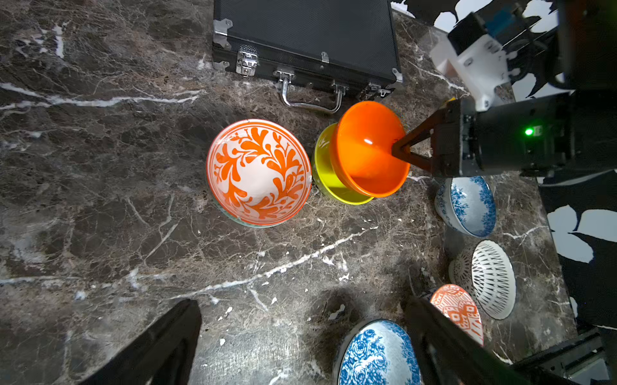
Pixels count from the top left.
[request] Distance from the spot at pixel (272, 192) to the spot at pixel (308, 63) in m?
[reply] 0.181 m.
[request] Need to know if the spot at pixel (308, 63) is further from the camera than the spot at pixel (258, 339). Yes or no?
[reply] Yes.
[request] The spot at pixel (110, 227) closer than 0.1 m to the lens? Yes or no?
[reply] No.
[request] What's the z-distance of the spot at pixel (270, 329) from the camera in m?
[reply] 0.266 m.
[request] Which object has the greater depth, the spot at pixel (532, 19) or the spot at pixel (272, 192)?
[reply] The spot at pixel (532, 19).
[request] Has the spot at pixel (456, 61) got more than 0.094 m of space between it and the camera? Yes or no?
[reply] Yes.
